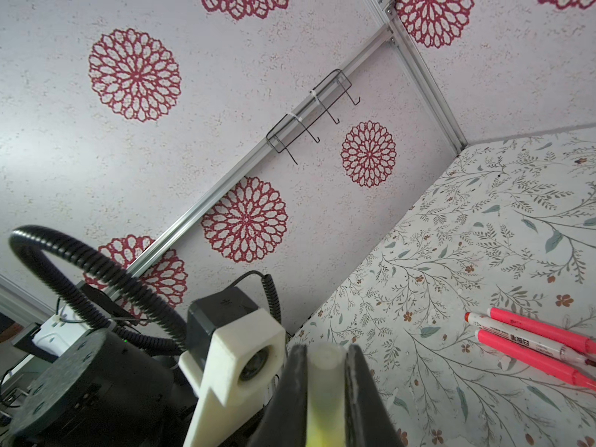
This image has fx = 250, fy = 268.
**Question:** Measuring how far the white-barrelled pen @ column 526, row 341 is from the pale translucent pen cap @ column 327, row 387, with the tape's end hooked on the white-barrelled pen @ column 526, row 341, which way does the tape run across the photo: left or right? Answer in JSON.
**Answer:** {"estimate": "left"}

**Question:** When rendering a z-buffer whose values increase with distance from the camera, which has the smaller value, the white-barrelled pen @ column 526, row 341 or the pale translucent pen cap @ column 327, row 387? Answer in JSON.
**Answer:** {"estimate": "the pale translucent pen cap"}

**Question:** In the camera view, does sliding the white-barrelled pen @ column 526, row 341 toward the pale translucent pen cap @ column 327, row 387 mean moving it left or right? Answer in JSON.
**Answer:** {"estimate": "left"}

